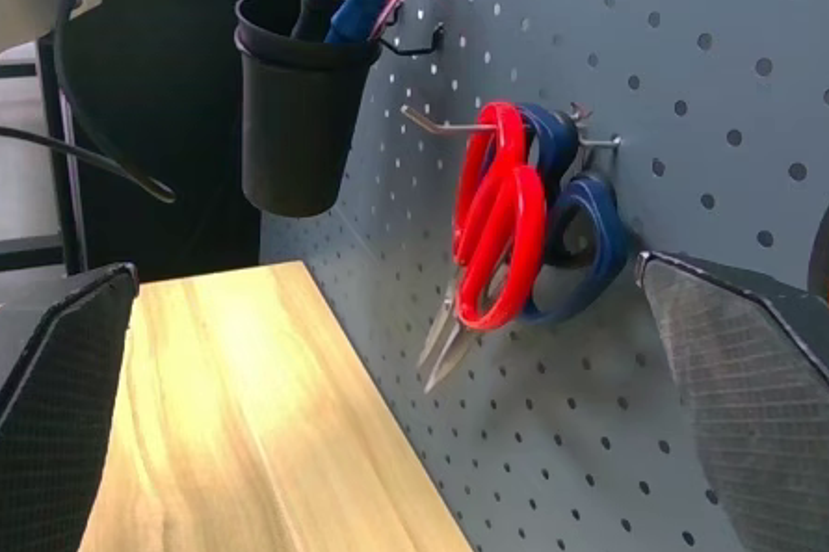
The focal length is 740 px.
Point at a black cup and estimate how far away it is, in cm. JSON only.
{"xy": [302, 86], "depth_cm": 38.9}
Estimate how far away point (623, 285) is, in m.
0.282
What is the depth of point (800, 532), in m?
0.071
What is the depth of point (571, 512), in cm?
33.3
